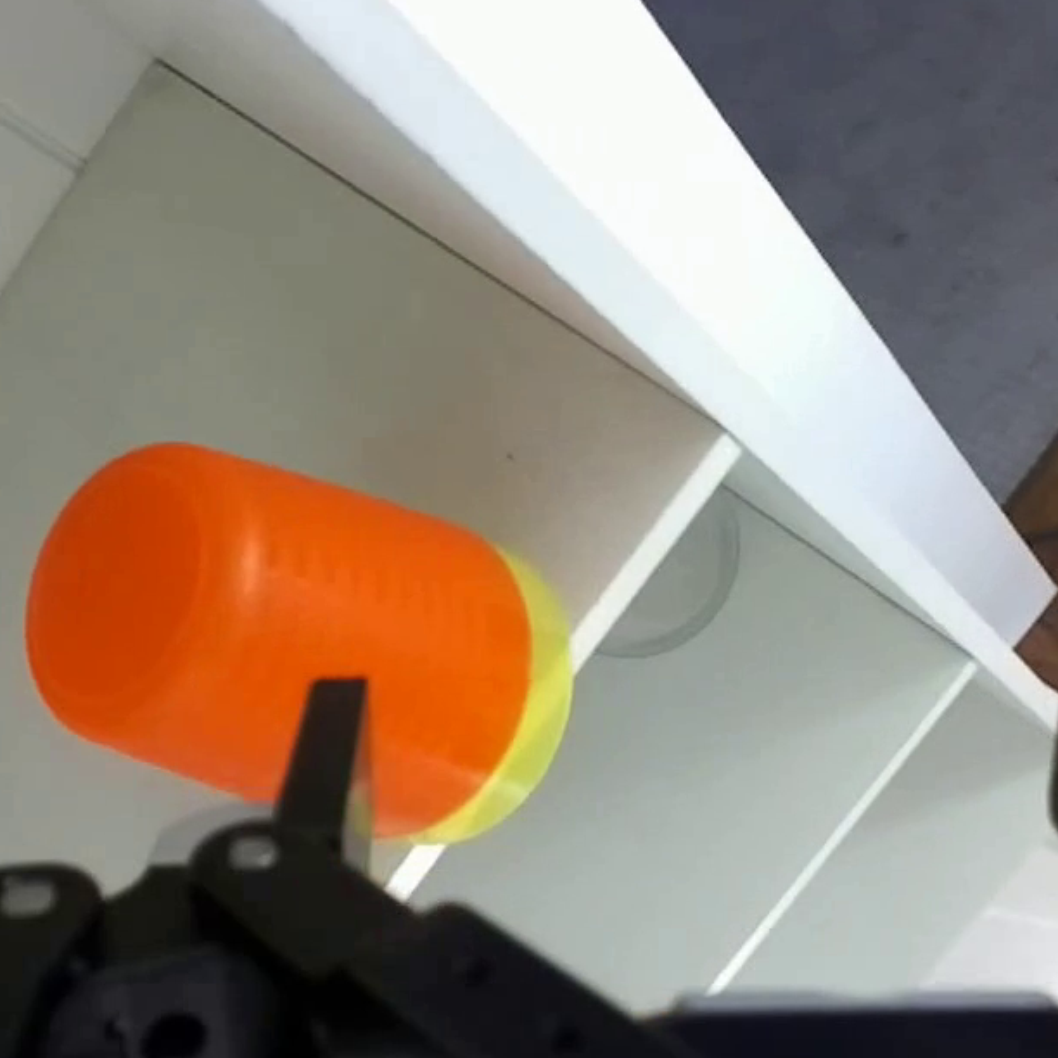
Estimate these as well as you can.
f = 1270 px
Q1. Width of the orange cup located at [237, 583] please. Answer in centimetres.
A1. 6.4 cm

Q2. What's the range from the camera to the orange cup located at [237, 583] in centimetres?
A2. 22.0 cm

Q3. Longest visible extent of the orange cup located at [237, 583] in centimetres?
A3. 12.1 cm

